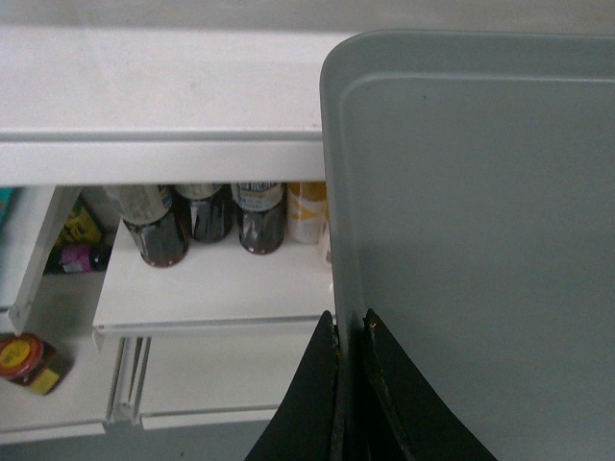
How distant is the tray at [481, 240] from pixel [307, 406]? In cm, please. Roughly 8.0 centimeters in a straight line.
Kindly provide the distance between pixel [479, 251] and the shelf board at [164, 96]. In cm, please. Straight line: 22.4 centimeters.
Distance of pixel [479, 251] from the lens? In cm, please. 11.8 centimeters, roughly.
